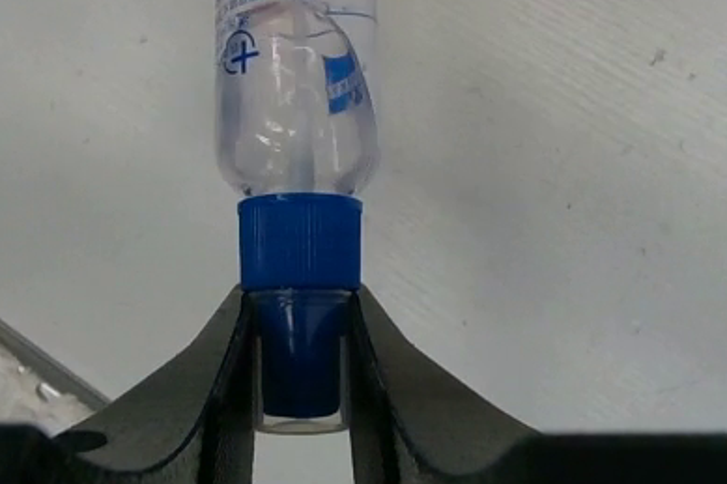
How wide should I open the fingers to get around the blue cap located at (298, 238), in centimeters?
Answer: The blue cap located at (298, 238): about 2.1 cm.
